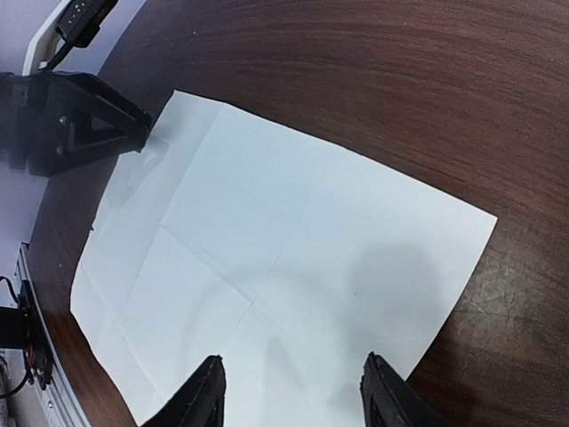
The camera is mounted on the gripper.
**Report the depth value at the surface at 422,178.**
~12.8 cm

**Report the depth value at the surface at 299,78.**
~17.9 cm

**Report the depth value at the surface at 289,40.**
~19.4 cm

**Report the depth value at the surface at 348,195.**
~14.3 cm

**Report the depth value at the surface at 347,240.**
~13.8 cm

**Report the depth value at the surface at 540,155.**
~10.2 cm

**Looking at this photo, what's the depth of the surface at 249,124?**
~18.8 cm

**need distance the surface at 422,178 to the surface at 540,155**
~6.0 cm

